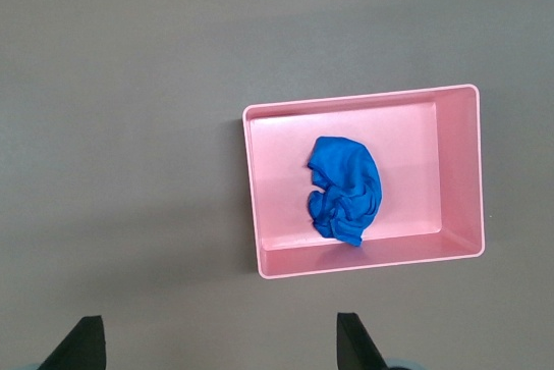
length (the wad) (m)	0.166
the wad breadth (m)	0.104
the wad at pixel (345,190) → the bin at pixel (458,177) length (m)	0.169
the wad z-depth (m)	0.611
